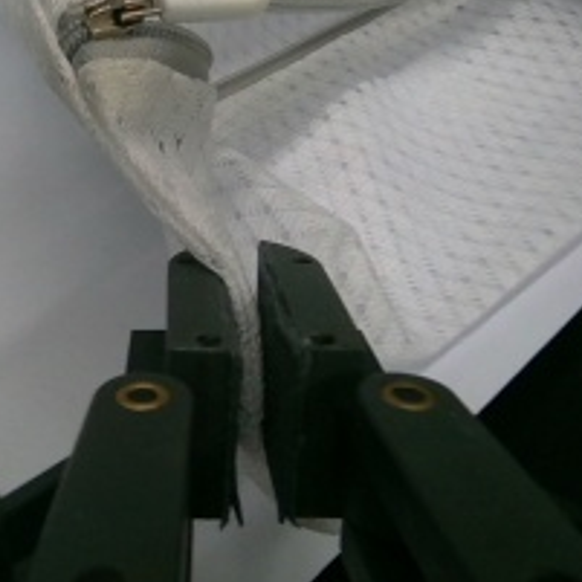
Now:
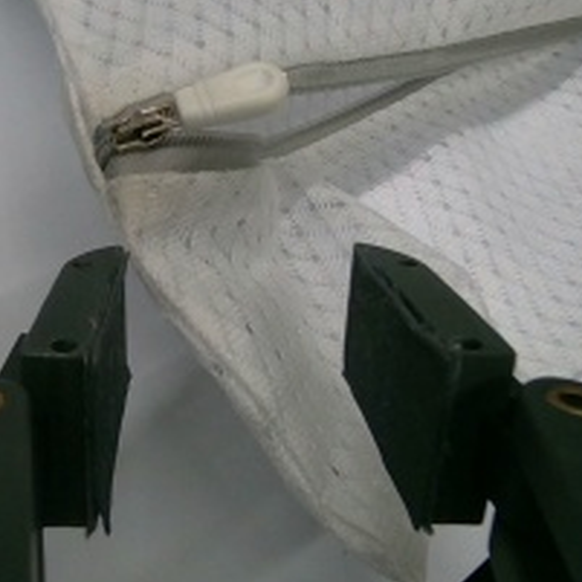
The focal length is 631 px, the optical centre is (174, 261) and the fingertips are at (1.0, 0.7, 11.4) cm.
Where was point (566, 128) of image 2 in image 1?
[466, 83]
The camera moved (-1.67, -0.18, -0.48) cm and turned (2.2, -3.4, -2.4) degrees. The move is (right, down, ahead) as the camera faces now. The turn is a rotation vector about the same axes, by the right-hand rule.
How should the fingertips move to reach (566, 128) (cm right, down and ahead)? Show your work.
Same point in image 1: (466, 83)
Lens distortion: small
Corrected for the turn = (466, 83) rotated by (-2.2, 3.4, 2.4) degrees = (517, 117)
Disparity in x = 517 - 566 = -49 px
Pixels from centre = 517 - 174 = 343 px
Depth = (focal length * move right - pixels from centre * move ahead) / disparity = (631 * (-1.67) - 343 * (-0.48)) / (-49) = (-1053.77 - (-164.64)) / (-49) = -889.13 / (-49) = 18.1 cm
Right of the camera = (x - centre x) * depth / focal length = (566 - 174) * 18.1 / 631 = 11.2 cm
Down from the camera = (y - centre y) * depth / focal length = (128 - 261) * 18.1 / 631 = -3.8 cm
From the fingertips = (right, down, depth) - fingertips = (11.2, -3.8, 18.1) - (1.0, 0.7, 11.4) = (10.2, -4.5, 6.7) cm
Between the fingers? no
